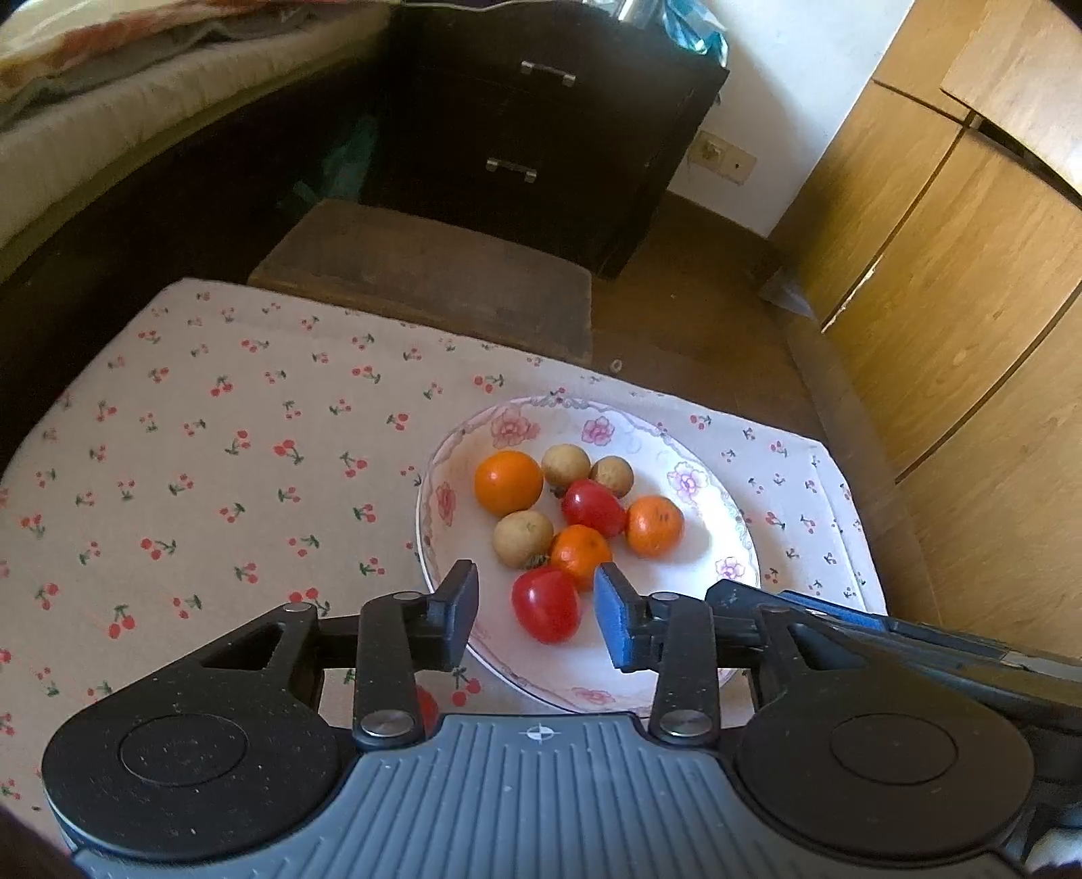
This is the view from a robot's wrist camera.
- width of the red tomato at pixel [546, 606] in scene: 2.8 centimetres
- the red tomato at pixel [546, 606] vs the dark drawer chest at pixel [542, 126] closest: the red tomato
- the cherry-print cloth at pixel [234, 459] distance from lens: 23.2 centimetres
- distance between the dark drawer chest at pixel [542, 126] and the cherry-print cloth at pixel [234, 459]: 77.4 centimetres
